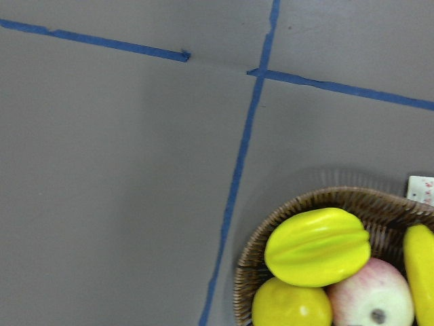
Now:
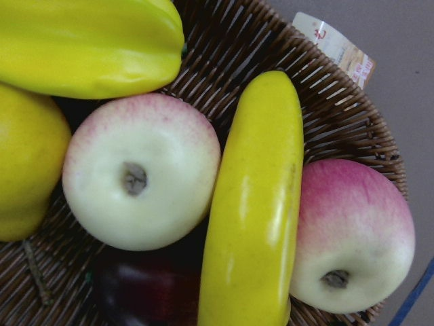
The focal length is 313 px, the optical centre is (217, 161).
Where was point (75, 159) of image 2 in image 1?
[349, 314]
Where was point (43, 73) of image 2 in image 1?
[321, 278]
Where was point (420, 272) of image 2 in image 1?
out of view
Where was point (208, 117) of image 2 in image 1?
[378, 250]
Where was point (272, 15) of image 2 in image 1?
[405, 201]
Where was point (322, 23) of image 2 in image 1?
[429, 178]
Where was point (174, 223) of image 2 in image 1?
out of view
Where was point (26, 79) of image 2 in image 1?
[314, 283]
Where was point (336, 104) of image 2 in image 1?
out of view
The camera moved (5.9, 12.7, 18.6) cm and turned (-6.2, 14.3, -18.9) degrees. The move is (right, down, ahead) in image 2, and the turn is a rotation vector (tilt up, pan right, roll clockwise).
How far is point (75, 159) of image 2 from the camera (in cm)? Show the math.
Same point in image 1: (349, 314)
Lens distortion: small
Corrected for the turn = (349, 314) rotated by (6.2, -14.3, 18.9) degrees = (217, 287)
Parallax in x = 217 - 75 = 142 px
Pixels from centre = 217 - 217 = 0 px
Depth = (focal length × move right - pixels from centre × move ahead) / parallax = (313 × 5.9 - 0 × 18.6) / 142 = (1846.7 - 0) / 142 = 1846.7 / 142 = 13.0 cm
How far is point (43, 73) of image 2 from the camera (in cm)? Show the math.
Same point in image 1: (321, 278)
Lens distortion: small
Corrected for the turn = (321, 278) rotated by (6.2, -14.3, 18.9) degrees = (204, 251)
Parallax in y = 251 - 73 = 178 px
Pixels from centre = 251 - 161 = 90 px
Depth = (focal length × move down - pixels from centre × move ahead) / parallax = (313 × 12.7 - 90 × 18.6) / 178 = (3975.1 - 1674) / 178 = 2301.1 / 178 = 12.9 cm
